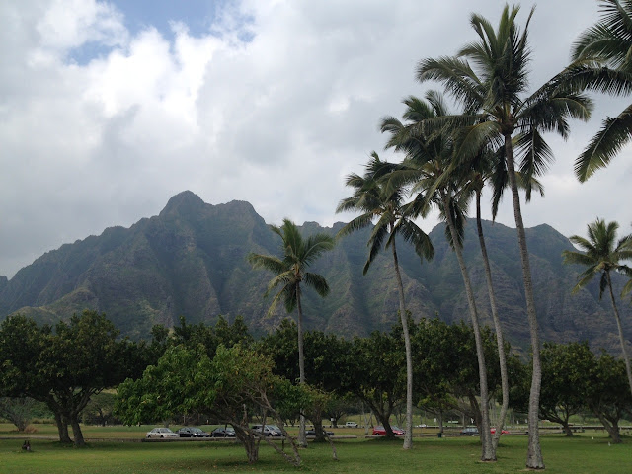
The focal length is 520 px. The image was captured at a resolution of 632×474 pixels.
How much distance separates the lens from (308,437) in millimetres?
51562

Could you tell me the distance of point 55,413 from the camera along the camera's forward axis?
41156 millimetres

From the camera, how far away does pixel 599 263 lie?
3734 cm

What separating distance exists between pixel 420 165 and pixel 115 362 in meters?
28.0

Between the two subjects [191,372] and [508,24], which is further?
[191,372]

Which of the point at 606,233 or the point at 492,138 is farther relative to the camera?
the point at 606,233

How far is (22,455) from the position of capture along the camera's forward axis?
29562 mm

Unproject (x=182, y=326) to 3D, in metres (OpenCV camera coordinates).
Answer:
(-12.40, 8.28, 47.81)

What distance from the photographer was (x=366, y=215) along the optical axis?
33.0 metres

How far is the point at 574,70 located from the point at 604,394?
3532 centimetres

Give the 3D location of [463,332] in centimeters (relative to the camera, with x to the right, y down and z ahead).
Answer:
(1055, 681, 3684)

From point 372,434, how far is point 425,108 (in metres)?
46.9

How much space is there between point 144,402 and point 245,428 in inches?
184

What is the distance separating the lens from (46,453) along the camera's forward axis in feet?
104

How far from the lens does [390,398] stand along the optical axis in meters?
45.6

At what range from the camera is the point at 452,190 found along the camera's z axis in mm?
27109

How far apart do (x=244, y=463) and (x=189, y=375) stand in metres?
5.46

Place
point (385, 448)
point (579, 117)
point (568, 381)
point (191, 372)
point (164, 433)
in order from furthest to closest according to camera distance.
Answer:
point (164, 433) > point (568, 381) > point (385, 448) > point (191, 372) > point (579, 117)

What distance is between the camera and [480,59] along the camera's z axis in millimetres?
20109

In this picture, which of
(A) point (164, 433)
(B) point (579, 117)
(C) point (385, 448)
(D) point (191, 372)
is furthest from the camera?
(A) point (164, 433)

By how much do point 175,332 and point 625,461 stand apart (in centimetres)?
3616

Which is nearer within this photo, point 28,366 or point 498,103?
point 498,103

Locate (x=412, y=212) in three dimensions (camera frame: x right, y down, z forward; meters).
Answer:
(5.63, -1.42, 30.19)
